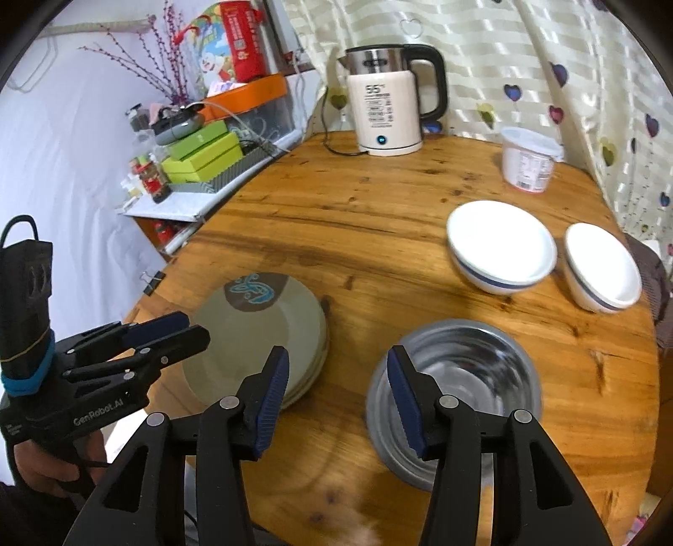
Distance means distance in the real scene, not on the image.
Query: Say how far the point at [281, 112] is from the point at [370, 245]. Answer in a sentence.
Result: The distance from the point at [281, 112] to the point at [370, 245] is 65.6 cm.
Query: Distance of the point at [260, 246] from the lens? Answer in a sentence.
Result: The distance from the camera to the point at [260, 246] is 35.8 cm.
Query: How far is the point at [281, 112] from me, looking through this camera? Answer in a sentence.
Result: From where the picture was taken, the point at [281, 112] is about 67.6 cm away.
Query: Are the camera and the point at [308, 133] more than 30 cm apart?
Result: Yes
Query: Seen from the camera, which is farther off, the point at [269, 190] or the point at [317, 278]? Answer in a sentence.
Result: Between the point at [269, 190] and the point at [317, 278], the greater distance from the camera belongs to the point at [269, 190].
